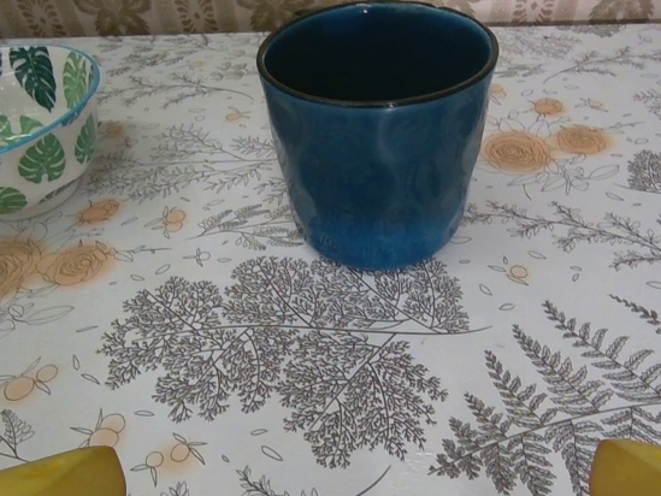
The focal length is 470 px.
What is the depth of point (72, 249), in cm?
23.6
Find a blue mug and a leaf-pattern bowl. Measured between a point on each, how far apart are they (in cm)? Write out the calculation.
Blue mug: pixel (378, 133), depth ≈ 15.5 cm
Leaf-pattern bowl: pixel (17, 127), depth ≈ 27.8 cm
Gap in the image plane ≈ 21.4 cm
Depth gap = 27.8 − 15.5 = 12.3 cm
Total distance = √(gap in the image plane² + depth gap²) = √(21.4² + 12.3²) = 24.7 cm
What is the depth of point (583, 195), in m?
0.24
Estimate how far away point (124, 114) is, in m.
0.32
